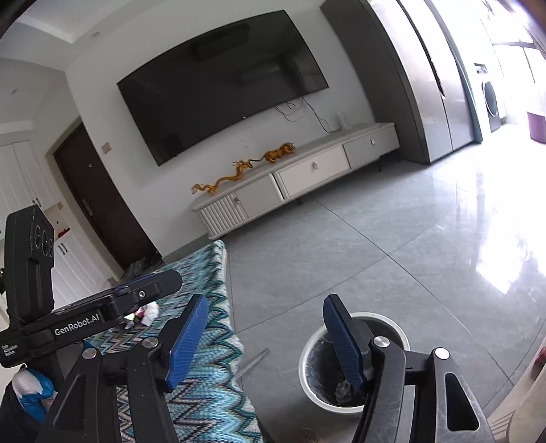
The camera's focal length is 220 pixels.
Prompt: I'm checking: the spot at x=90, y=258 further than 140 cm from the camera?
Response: Yes

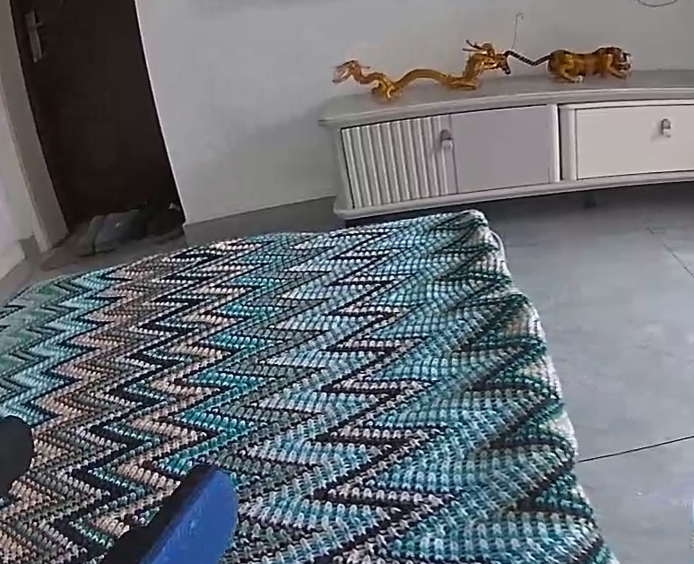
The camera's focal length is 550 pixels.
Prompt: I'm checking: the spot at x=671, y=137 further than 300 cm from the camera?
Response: No

